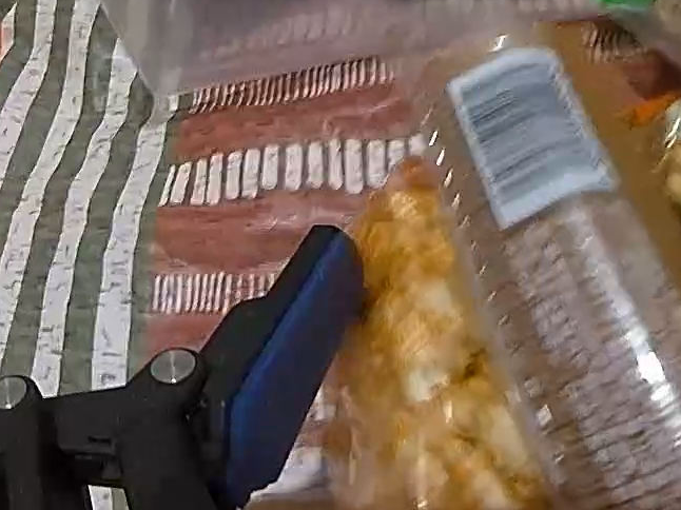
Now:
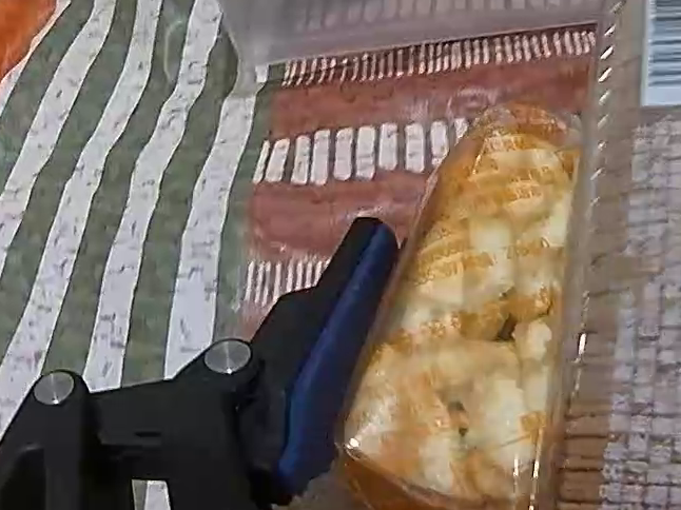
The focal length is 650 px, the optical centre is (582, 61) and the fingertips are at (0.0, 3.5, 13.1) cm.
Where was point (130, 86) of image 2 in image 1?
[65, 120]
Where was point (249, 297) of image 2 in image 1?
[157, 307]
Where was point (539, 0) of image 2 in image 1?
[418, 17]
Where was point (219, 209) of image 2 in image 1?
[132, 230]
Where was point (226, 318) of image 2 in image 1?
[138, 326]
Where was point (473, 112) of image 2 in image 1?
[347, 134]
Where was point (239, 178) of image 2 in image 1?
[149, 202]
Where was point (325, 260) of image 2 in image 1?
[219, 275]
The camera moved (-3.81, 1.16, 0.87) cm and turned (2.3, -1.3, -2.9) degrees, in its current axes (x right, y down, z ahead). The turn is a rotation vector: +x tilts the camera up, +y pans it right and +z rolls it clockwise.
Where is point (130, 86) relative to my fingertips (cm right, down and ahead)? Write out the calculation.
In image 1: (65, 120)
Lens distortion: too large to triangulate
Estimated depth ≈ 18.0 cm
Right of the camera ≈ -15.3 cm
Down from the camera ≈ 0.9 cm
Offset = (right, down, depth) - fingertips = (-15.3, 0.9, 18.0) - (0.0, 3.5, 13.1) = (-15.3, -2.6, 4.9) cm
Would closing now pinch that exact spot? no
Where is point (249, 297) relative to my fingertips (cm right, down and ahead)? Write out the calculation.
In image 1: (157, 307)
Lens distortion: too large to triangulate
Estimated depth ≈ 13.1 cm
Right of the camera ≈ -7.8 cm
Down from the camera ≈ 5.6 cm
Offset = (right, down, depth) - fingertips = (-7.8, 5.6, 13.1) - (0.0, 3.5, 13.1) = (-7.8, 2.1, 0.0) cm
Would closing now pinch that exact spot? no
